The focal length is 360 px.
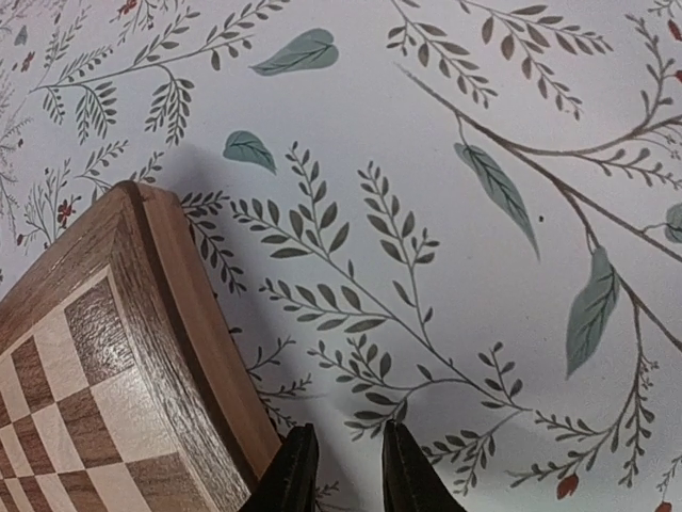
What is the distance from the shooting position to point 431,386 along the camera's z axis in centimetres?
10.3

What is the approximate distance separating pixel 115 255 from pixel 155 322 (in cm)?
2.6

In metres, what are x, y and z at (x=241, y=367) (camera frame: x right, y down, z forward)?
(-0.034, 0.038, 0.113)

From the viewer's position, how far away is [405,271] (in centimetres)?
10.5

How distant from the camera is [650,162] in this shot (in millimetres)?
88

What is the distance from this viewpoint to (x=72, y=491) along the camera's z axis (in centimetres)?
10.6

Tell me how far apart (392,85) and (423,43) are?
0.065 ft

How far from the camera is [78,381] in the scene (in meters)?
0.103

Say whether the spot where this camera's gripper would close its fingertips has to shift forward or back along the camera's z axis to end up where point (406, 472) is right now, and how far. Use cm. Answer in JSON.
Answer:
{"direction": "back", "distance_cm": 2.5}

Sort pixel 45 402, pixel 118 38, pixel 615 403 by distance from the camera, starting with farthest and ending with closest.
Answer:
pixel 118 38, pixel 45 402, pixel 615 403

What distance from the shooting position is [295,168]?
4.46 inches

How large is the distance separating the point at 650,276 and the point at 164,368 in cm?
15.3

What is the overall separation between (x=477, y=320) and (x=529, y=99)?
71 millimetres

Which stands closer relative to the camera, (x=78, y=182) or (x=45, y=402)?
(x=45, y=402)

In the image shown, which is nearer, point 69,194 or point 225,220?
point 225,220

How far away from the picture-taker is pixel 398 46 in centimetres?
10.7

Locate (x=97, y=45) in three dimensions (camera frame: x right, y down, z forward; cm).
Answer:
(-13.0, -11.0, 14.1)

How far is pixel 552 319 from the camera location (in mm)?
95

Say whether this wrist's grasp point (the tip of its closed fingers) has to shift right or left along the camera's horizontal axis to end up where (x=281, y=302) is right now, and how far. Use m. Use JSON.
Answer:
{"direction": "left", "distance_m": 0.021}

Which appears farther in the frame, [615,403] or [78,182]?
[78,182]

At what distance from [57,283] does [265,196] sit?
0.087 meters

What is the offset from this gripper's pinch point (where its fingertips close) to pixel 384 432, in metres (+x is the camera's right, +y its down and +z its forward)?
(0.012, 0.005, 0.013)

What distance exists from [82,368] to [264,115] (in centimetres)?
11.1

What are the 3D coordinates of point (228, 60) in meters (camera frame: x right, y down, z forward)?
(-0.044, -0.074, 0.121)

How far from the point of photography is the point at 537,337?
0.096 meters

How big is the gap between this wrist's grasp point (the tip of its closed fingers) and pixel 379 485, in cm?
3.0

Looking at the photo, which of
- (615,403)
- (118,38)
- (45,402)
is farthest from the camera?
(118,38)
